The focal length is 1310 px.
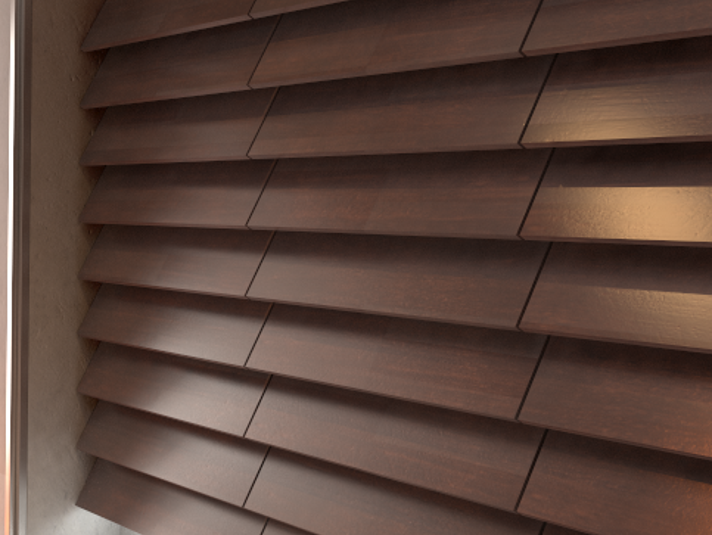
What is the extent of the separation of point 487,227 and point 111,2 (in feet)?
6.41

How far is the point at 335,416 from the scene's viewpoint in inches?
131

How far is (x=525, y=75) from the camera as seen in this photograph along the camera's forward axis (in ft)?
9.33

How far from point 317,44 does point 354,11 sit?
129 mm

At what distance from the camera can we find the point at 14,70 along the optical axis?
4.13m

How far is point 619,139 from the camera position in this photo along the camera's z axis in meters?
2.55

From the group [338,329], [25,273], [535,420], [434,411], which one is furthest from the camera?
[25,273]

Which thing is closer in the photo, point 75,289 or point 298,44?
point 298,44

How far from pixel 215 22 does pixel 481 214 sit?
114 cm

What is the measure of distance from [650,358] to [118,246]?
206 centimetres

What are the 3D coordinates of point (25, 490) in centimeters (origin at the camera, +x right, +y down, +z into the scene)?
(-107, 73, 420)

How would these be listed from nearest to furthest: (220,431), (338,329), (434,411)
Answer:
(434,411) → (338,329) → (220,431)

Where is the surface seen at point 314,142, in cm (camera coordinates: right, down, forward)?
(-10, -32, 329)

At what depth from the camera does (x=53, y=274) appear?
4.23 m

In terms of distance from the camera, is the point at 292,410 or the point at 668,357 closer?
the point at 668,357

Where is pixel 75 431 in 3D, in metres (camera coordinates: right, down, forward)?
(-0.93, 0.55, 4.31)

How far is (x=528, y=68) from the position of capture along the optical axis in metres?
2.85

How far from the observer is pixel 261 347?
3.52 meters

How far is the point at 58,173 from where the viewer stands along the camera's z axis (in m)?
4.22

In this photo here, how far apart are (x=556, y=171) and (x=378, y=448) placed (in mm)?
821

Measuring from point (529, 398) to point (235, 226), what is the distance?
1107 millimetres

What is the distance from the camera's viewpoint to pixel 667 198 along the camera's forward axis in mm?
2524

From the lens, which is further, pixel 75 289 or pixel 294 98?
pixel 75 289
